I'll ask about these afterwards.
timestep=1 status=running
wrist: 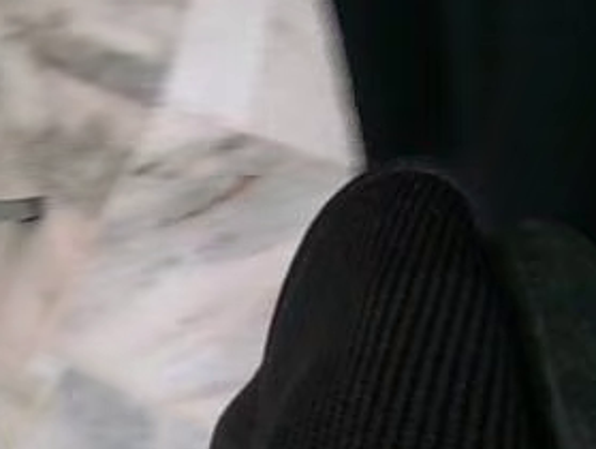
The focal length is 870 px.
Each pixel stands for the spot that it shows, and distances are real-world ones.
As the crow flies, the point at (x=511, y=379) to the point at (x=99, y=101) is 102 cm.
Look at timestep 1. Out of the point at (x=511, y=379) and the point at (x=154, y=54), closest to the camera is the point at (x=511, y=379).
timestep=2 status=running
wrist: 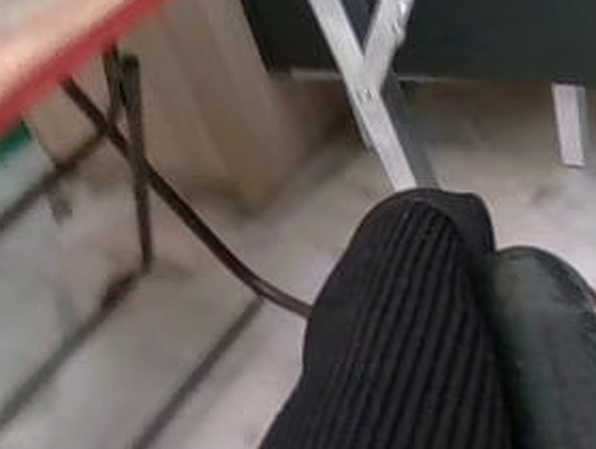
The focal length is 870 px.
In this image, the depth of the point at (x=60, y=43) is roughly 58 cm.
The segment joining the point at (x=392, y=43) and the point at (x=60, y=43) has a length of 23 cm.
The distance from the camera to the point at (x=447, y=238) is 8 cm.
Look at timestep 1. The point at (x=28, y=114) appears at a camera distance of 105 cm.
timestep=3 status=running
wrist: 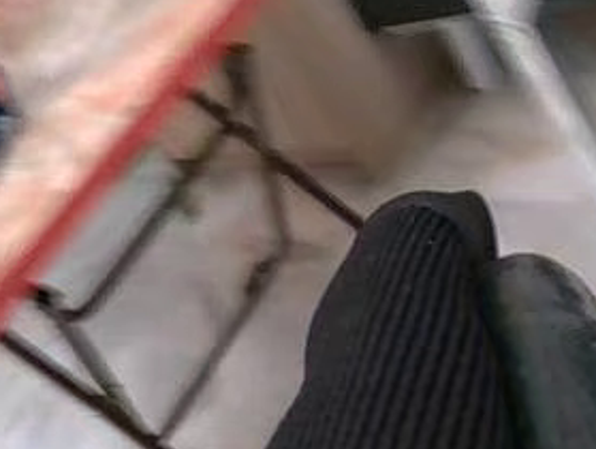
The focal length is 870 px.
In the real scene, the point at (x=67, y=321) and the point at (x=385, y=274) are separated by 87 cm, point to point.
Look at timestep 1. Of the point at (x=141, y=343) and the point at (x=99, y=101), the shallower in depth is the point at (x=141, y=343).
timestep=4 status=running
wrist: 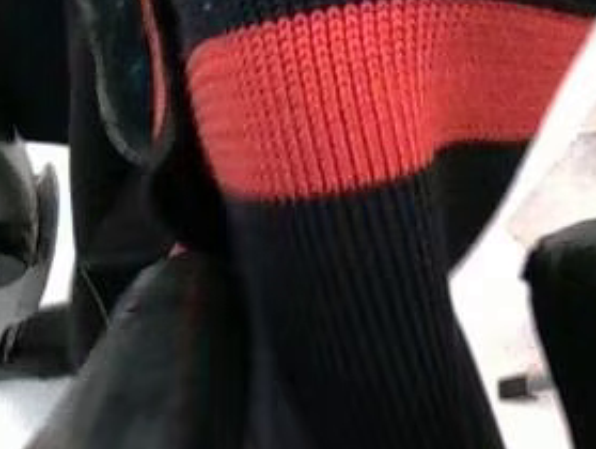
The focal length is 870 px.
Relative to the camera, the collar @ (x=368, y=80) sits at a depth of 7 cm.
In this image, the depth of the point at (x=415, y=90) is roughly 7 cm.
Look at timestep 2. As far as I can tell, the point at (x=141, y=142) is 111 cm from the camera.
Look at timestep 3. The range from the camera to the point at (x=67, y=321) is 91 cm.
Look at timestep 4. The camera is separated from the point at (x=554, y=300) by 9 cm.
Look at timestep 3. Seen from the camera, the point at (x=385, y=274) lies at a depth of 8 cm.
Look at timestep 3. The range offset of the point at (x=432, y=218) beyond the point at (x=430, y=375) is 2 cm.
